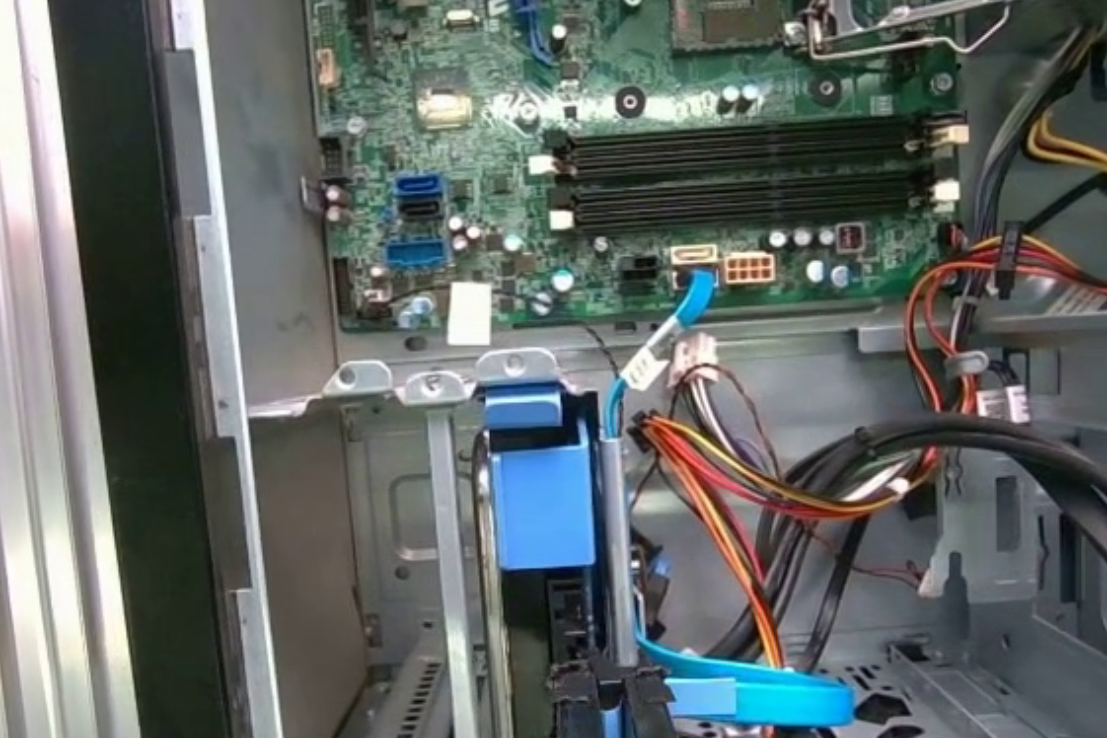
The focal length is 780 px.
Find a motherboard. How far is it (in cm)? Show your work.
Location: (567, 123)
Endpoints: (319, 134), (954, 112)
Apparent span = √((954 - 319)² + (134 - 112)²) = 635 px
True span ≈ 24.8 cm
Distance = focal length · true span / apparent span = 780 · 24.8 / 635 = 30.5 cm
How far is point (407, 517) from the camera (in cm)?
33.5
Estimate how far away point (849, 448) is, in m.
0.274
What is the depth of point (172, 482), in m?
0.157
